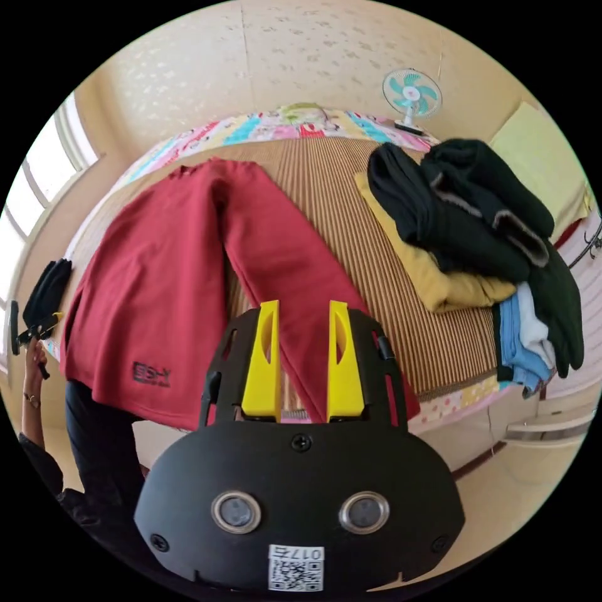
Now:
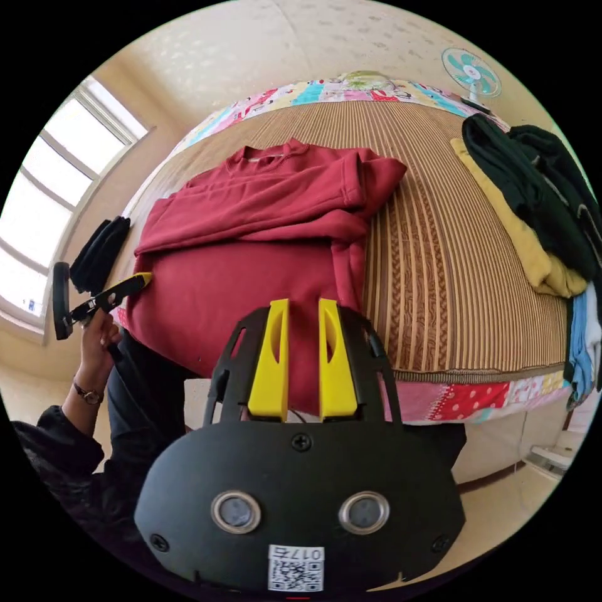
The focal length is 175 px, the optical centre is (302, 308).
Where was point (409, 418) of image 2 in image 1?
hidden
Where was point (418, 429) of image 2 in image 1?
hidden
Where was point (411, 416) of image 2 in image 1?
hidden
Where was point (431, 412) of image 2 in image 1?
hidden
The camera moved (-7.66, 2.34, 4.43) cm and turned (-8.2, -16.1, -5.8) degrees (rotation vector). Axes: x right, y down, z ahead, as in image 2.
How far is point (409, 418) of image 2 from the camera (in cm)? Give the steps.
In image 1: hidden, so can't triangulate
Estimated depth ≈ 12.7 cm
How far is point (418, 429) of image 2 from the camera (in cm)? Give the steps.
In image 1: hidden, so can't triangulate
Estimated depth ≈ 13.6 cm
